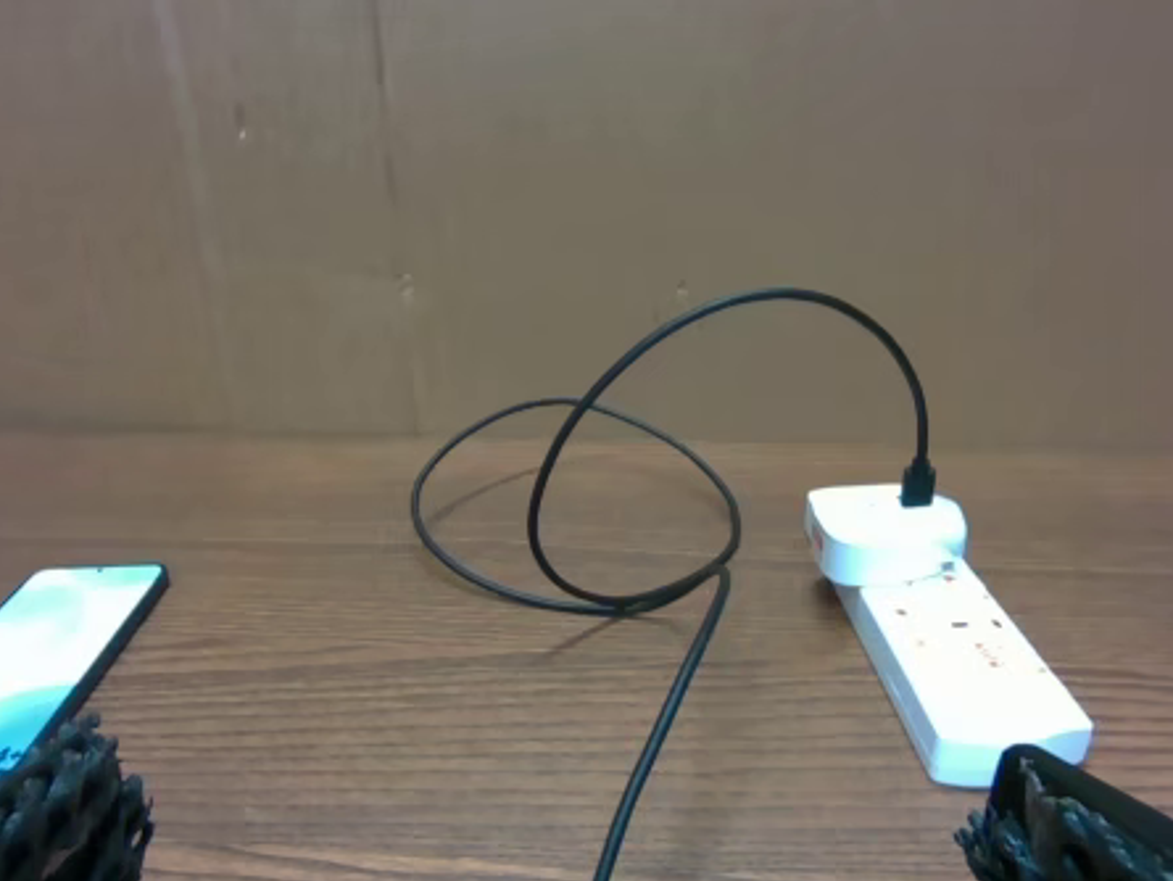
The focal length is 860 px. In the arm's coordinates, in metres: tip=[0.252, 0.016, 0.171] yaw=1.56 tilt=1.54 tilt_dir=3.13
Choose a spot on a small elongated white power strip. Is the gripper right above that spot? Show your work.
Small elongated white power strip: pixel (979, 695)
Spot straight below the gripper: below the picture
Error right in the picture ~ 0.156 m
Error up in the picture ~ 0.195 m
Picture right, in the arm's axes = (cos(yaw), sin(yaw)) = (cos(1.56), sin(1.56)) = (0.011, 1.000)
Picture up, in the arm's axes = (-sin(yaw), cos(yaw)) = (-1.000, 0.011)
Move = error right * picture right + error up * picture up = 0.156 * (0.011, 1.000) + 0.195 * (-1.000, 0.011) = (-0.193, 0.158) m
Target = tip + move = (0.252, 0.016) + (-0.193, 0.158) = (0.059, 0.174) m
Distance to move = sqrt((-0.193)**2 + 0.158**2) = 0.249 m
Lined up (within 0.02 m)? 0.249 >= 0.02, so no
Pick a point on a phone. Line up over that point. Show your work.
Phone: pixel (17, 676)
Spot straight below the gripper: below the picture
Error right in the picture ~ -0.260 m
Error up in the picture ~ 0.233 m
Picture right, in the arm's axes = (cos(yaw), sin(yaw)) = (cos(1.56), sin(1.56)) = (0.011, 1.000)
Picture up, in the arm's axes = (-sin(yaw), cos(yaw)) = (-1.000, 0.011)
Move = error right * picture right + error up * picture up = -0.260 * (0.011, 1.000) + 0.233 * (-1.000, 0.011) = (-0.236, -0.257) m
Target = tip + move = (0.252, 0.016) + (-0.236, -0.257) = (0.016, -0.241) m
Distance to move = sqrt((-0.236)**2 + (-0.257)**2) = 0.349 m
Lined up before the move (within 0.02 m)? 0.349 >= 0.02, so no
